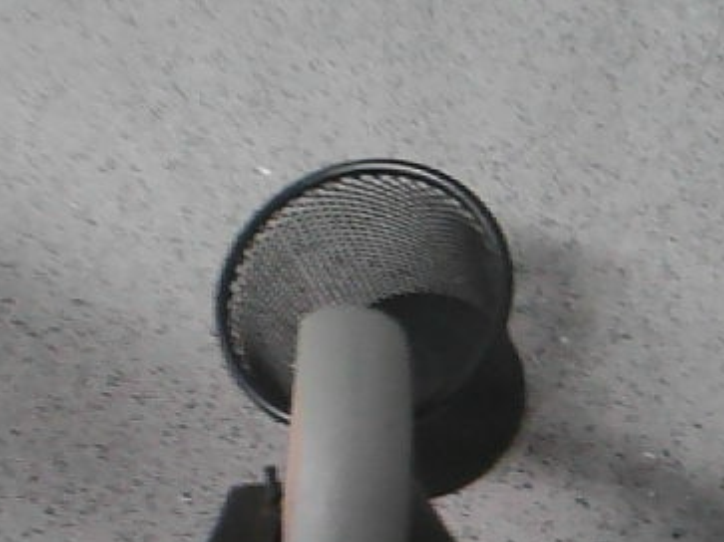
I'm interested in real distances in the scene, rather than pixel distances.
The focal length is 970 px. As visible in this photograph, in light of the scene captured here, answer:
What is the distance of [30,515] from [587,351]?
0.737ft

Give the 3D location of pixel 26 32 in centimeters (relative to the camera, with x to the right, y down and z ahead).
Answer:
(-17.2, -12.2, 50.1)

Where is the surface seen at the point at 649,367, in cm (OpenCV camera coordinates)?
(10.3, 3.5, 35.5)

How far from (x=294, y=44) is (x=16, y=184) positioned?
5.76 inches

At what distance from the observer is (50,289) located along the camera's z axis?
0.427m

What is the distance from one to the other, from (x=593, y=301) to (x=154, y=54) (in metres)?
0.244

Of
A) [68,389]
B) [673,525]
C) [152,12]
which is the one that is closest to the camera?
[673,525]

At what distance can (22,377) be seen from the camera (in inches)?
16.14

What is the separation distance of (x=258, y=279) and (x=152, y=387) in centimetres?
11.1

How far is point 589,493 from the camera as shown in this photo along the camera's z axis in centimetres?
34.0

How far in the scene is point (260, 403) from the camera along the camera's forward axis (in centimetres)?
27.6

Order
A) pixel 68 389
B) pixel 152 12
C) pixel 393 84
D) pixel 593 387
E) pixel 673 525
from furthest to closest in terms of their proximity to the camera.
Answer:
pixel 152 12
pixel 393 84
pixel 68 389
pixel 593 387
pixel 673 525

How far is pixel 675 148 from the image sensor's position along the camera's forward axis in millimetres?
391

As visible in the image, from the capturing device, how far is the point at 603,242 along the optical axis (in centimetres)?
38.0

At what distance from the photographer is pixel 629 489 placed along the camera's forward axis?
338 mm

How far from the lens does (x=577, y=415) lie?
1.159 ft

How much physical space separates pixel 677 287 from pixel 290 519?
308mm

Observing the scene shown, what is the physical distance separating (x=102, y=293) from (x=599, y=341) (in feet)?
0.684

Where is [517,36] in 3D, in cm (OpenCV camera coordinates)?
(6.8, -10.2, 43.2)

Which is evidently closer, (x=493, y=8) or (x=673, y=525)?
(x=673, y=525)

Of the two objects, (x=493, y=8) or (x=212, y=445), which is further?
(x=493, y=8)

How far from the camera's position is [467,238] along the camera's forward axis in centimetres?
30.8

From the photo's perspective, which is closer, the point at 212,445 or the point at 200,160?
the point at 212,445
